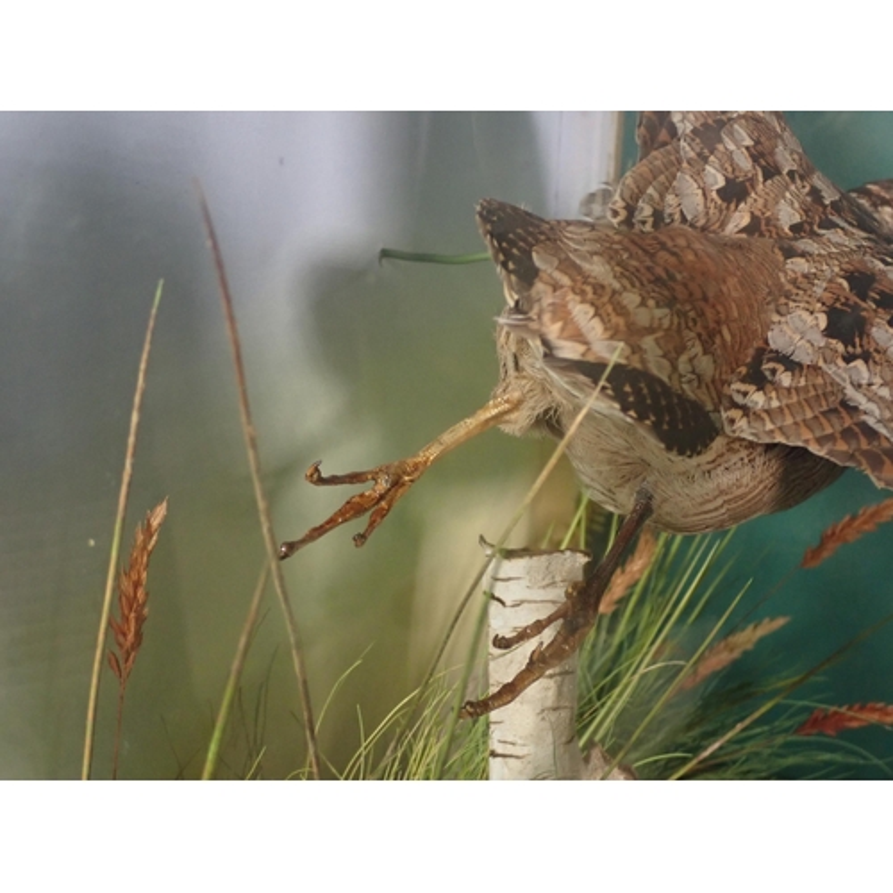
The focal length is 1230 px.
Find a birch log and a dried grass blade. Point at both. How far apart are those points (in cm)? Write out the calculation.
Birch log: at (554, 693), depth ≈ 30.2 cm
Dried grass blade: at (259, 493), depth ≈ 29.7 cm
Offset in the image plane ≈ 8.7 cm
Depth offset = 30.2 - 29.7 = 0.5 cm
Straight-line distance = √(offset in the image plane² + depth offset²) = √(8.7² + 0.5²) = 8.7 cm
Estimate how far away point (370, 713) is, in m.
0.302
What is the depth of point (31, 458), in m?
0.299
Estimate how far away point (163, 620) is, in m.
0.300
